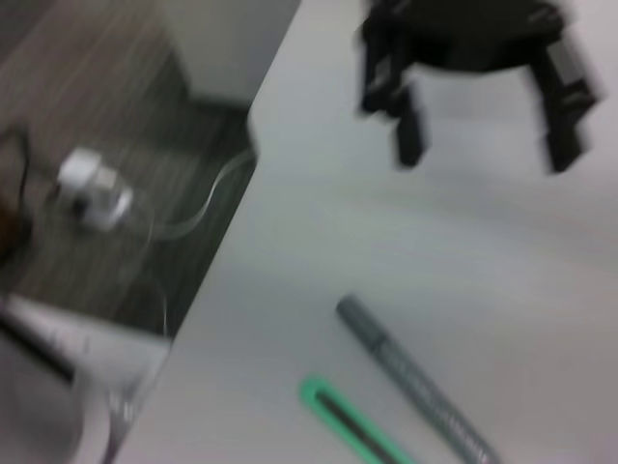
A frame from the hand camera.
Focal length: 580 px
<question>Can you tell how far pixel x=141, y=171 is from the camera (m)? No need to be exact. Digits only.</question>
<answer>1.4</answer>
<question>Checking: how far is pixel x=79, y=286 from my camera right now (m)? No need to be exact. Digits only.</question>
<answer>1.3</answer>
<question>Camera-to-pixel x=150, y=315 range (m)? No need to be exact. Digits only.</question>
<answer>1.2</answer>
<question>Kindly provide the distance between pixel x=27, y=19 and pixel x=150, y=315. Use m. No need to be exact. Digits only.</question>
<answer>1.2</answer>
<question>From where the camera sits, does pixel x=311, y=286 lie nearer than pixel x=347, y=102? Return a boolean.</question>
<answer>true</answer>
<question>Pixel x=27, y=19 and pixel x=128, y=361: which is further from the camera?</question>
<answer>pixel x=27, y=19</answer>
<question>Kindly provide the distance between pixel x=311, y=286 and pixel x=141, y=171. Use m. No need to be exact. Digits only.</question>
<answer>1.2</answer>
